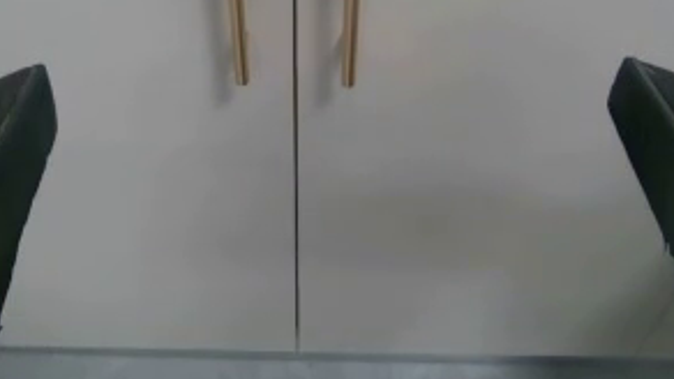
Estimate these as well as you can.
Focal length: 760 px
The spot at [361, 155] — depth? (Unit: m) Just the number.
0.687
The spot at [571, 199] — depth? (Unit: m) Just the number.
0.744
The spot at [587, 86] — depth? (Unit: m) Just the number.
0.629
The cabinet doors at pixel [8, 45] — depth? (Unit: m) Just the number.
0.571
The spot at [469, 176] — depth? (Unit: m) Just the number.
0.713
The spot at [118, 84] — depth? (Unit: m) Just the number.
0.607
